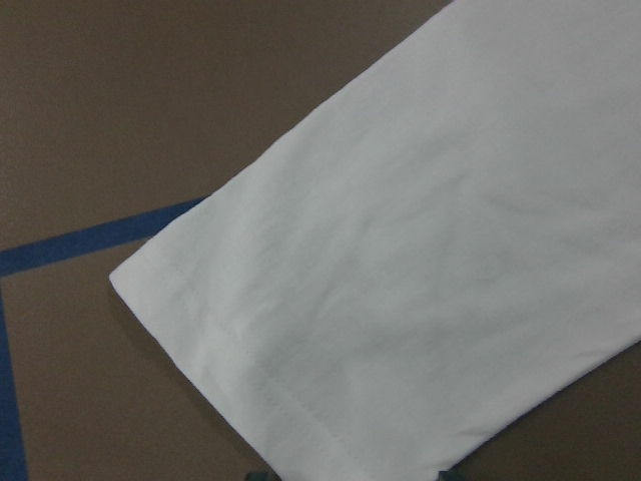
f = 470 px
| farther target (the surface at (594, 84), the surface at (237, 367)) | the surface at (594, 84) |
| depth reading for the surface at (17, 163) | 18.3cm |
| the surface at (115, 315) depth estimate | 17.0cm |
| distance from camera to the surface at (71, 280) | 17.3cm |
